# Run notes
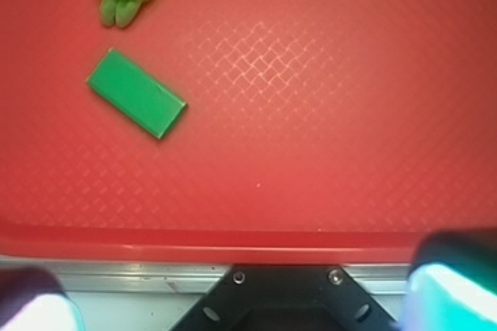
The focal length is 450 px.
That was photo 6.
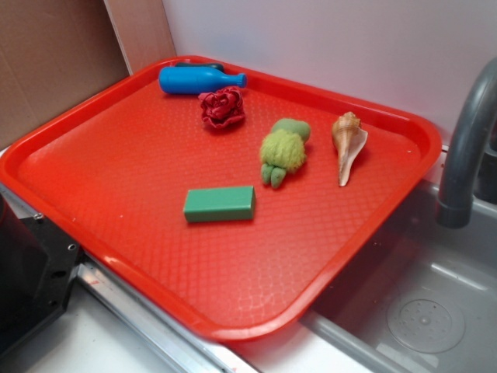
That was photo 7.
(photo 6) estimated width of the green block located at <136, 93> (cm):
2.9
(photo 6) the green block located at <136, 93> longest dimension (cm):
6.5
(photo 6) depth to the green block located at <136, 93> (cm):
29.2
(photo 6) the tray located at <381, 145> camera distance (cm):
29.8
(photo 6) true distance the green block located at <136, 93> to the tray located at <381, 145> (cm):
16.5
